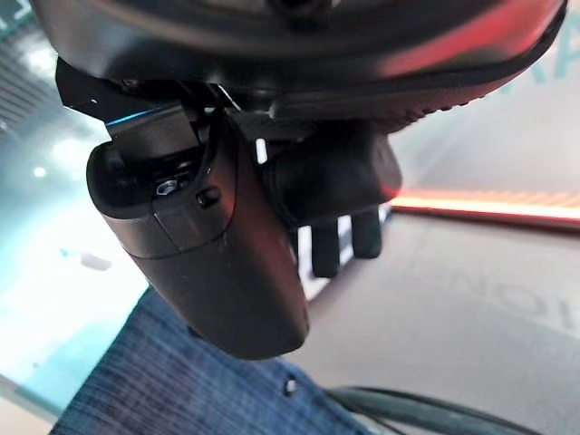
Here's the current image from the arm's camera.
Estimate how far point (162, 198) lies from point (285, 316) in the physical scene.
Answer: 1.9 in
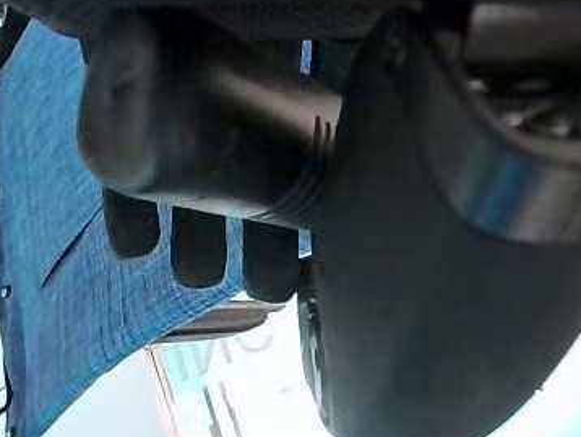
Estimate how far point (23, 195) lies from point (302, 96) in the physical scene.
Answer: 14.6 in
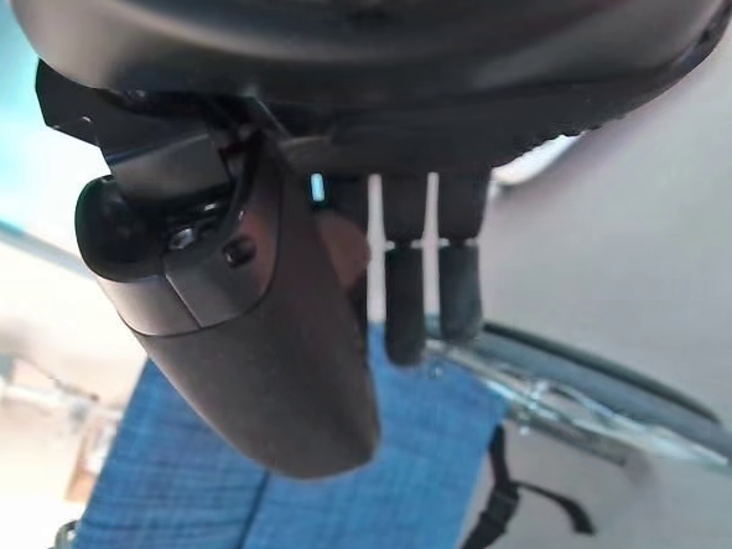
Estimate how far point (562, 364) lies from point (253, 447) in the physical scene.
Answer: 8.8 in
